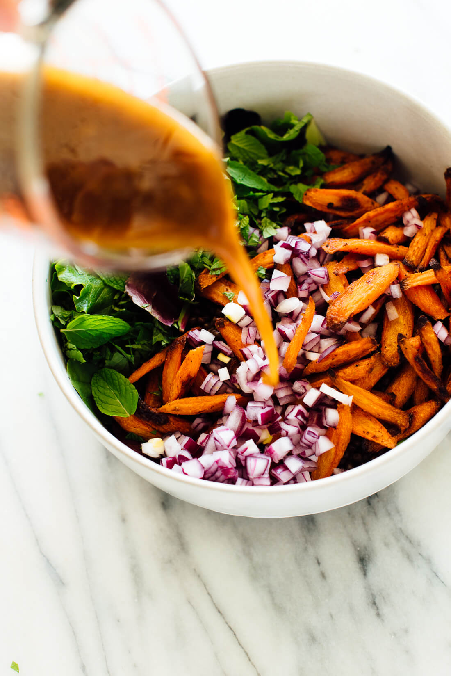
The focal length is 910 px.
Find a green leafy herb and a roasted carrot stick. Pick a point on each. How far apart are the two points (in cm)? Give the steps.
Green leafy herb: pixel (94, 330), depth ≈ 55.3 cm
Roasted carrot stick: pixel (299, 336), depth ≈ 55.2 cm
Difference in the image plane ≈ 12.4 cm
Depth difference = 55.3 - 55.2 = 0.1 cm
Total distance = √(difference in the image plane² + depth difference²) = √(12.4² + 0.1²) = 12.4 cm
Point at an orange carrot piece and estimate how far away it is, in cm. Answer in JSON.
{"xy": [200, 404], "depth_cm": 55.2}
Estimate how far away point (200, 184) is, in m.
0.443
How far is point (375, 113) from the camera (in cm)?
60.9
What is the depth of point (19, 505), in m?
0.620
